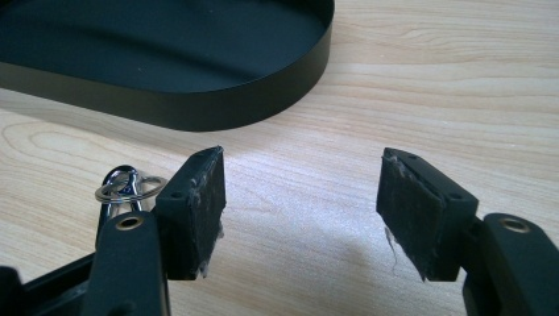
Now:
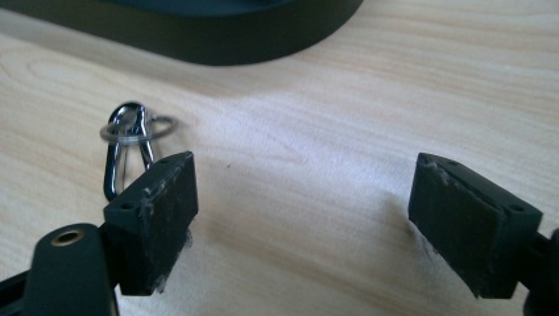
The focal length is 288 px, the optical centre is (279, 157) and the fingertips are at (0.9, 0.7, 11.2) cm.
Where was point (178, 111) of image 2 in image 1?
[166, 172]
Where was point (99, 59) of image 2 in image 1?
[96, 129]
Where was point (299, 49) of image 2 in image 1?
[272, 114]
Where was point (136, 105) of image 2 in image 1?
[128, 168]
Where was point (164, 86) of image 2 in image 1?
[153, 150]
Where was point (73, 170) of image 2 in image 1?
[66, 230]
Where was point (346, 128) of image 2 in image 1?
[313, 180]
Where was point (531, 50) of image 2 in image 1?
[461, 108]
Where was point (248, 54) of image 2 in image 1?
[228, 121]
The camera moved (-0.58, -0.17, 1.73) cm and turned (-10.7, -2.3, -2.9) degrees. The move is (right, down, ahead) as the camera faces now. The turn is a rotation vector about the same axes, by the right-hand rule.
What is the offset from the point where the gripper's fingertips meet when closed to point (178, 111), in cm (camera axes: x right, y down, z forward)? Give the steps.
In image 1: (166, 172)
Lens distortion: small
Without the rotation = (166, 172) rotated by (10.7, 2.3, 2.9) degrees = (179, 113)
Disparity in y = 113 - 111 = 2 px, too small to triangulate
Depth by eye ≈ 13.2 cm
Right of the camera = (x - centre x) · depth / focal length = (178 - 279) · 13.2 / 288 = -4.6 cm
Down from the camera = (y - centre y) · depth / focal length = (111 - 157) · 13.2 / 288 = -2.1 cm
From the fingertips = (right, down, depth) - fingertips = (-4.6, -2.1, 13.2) - (0.9, 0.7, 11.2) = (-5.5, -2.8, 2.0) cm
Would the fingertips close on that exact spot? no
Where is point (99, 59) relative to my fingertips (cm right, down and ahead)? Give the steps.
In image 1: (96, 129)
Lens distortion: small
Without the rotation = (96, 129) rotated by (10.7, 2.3, 2.9) degrees = (108, 65)
Disparity in x = 108 - 99 = 9 px, too small to triangulate
Depth by eye ≈ 14.8 cm
Right of the camera = (x - centre x) · depth / focal length = (99 - 279) · 14.8 / 288 = -9.2 cm
Down from the camera = (y - centre y) · depth / focal length = (59 - 157) · 14.8 / 288 = -5.0 cm
From the fingertips = (right, down, depth) - fingertips = (-9.2, -5.0, 14.8) - (0.9, 0.7, 11.2) = (-10.1, -5.7, 3.6) cm
Would the fingertips close on that exact spot? no
